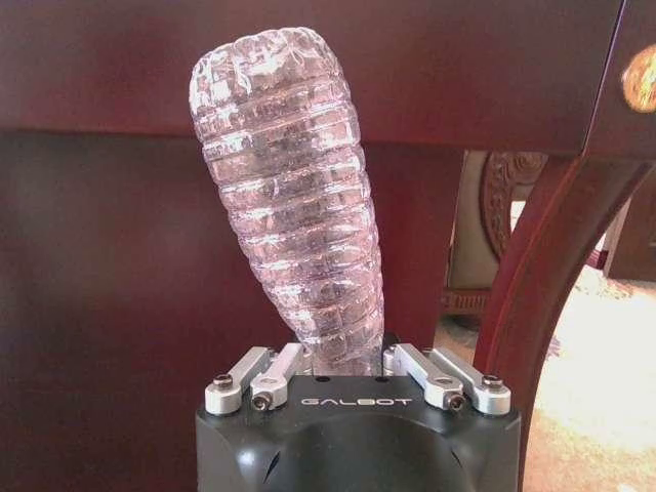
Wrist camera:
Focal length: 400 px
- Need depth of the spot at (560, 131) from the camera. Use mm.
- Roughly 275 millimetres from the viewpoint.
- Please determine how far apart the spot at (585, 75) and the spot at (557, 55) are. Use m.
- About 0.025 metres, straight-line.
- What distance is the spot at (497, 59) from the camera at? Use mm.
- It's 257 millimetres away.
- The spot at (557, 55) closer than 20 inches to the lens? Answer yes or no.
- Yes.
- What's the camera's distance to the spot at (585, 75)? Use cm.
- I'd estimate 26.4 centimetres.
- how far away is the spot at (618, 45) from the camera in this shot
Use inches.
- Maybe 10.1 inches.
